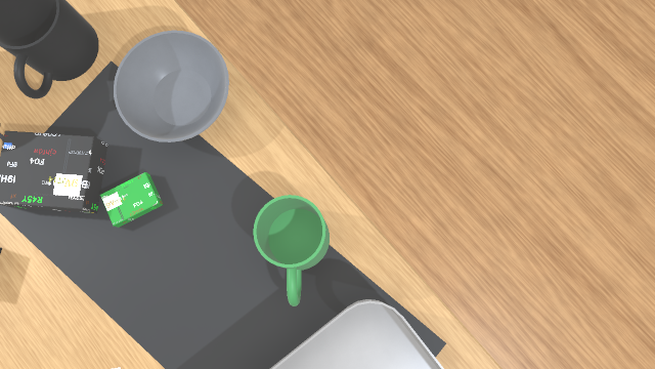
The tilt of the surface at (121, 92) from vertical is 21 deg.
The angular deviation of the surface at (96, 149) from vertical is 1 deg.
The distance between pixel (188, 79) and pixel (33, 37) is 19.7 cm.
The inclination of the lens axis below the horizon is 79 deg.
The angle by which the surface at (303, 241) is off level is 0 deg.
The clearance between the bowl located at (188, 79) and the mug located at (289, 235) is 11.2 cm.
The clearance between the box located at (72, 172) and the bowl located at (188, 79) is 3.8 cm.
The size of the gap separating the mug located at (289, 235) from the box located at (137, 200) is 12.1 cm.
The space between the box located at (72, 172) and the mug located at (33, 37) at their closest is 3.7 cm.
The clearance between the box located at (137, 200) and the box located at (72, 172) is 0.6 cm.
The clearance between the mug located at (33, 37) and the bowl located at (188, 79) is 5.6 cm.
